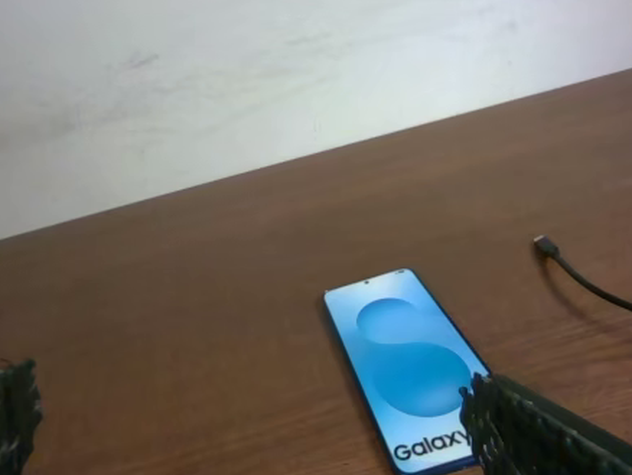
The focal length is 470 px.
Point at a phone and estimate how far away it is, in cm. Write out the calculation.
Position in the image: (414, 360)
Opposite edges: (362, 393), (470, 349)
Size in the image = √((470 - 362)² + (393 - 349)²) = 117 px
Actual size ≈ 7.5 cm
Depth = focal length × actual size / size in the image = 470 × 7.5 / 117 = 30.1 cm
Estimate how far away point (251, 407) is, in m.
0.305
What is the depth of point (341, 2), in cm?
55.2
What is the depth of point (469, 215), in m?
0.425
